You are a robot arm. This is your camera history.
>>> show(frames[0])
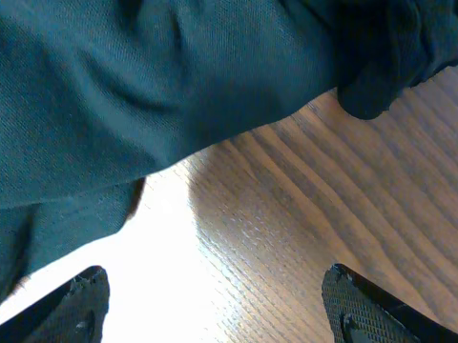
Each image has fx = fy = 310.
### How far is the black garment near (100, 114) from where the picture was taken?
126 mm.

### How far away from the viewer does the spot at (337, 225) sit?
150 mm.

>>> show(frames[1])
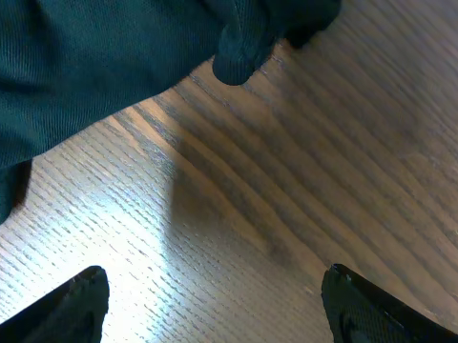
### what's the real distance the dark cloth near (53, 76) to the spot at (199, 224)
91 mm.

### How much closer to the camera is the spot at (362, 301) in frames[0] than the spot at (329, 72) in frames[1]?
76 mm.

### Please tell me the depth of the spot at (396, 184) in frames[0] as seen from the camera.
149 mm.

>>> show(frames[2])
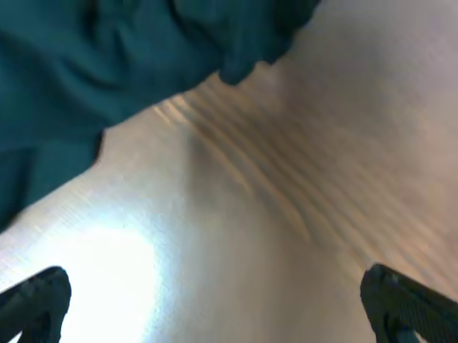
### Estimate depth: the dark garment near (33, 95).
189 mm.

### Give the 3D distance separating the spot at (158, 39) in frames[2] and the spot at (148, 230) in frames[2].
138 mm.

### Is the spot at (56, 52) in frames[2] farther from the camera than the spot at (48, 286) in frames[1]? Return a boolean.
True

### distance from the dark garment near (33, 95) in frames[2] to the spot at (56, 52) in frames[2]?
33 mm.

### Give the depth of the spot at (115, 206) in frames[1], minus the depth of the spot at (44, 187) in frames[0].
28 mm.

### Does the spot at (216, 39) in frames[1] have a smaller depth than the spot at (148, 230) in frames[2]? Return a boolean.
True

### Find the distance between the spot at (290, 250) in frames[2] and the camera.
244 mm.

